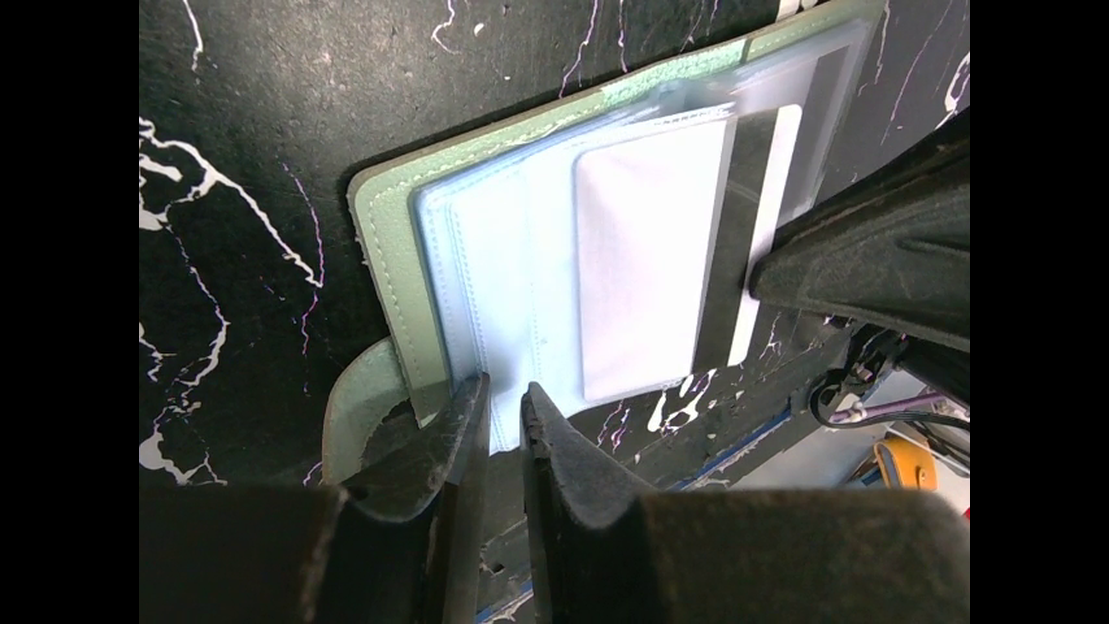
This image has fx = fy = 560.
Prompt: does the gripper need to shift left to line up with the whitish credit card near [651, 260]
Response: no

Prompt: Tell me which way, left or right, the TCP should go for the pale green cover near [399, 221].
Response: left

